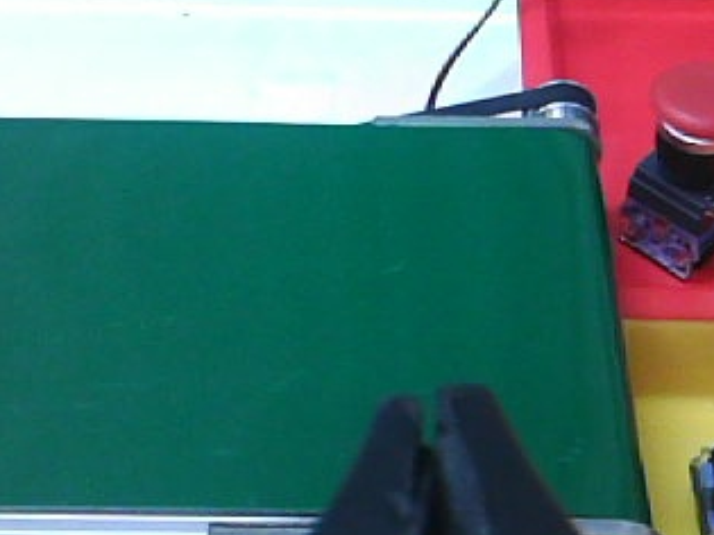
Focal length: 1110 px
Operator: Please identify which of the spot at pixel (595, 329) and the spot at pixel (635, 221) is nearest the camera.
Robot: The spot at pixel (595, 329).
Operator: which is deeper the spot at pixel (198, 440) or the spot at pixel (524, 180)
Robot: The spot at pixel (524, 180).
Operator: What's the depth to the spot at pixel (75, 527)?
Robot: 29.3 cm.
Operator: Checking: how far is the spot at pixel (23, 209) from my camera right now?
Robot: 36.2 cm.
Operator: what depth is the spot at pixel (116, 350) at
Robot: 32.4 cm.
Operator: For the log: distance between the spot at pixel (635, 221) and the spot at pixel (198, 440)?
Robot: 19.8 cm.
